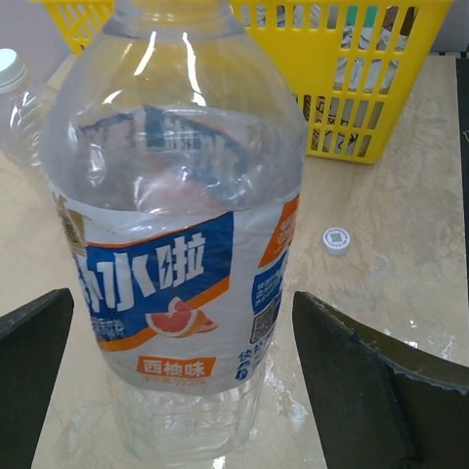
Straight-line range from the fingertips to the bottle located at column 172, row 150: 9 cm.
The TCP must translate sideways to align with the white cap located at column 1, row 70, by 16 cm left.
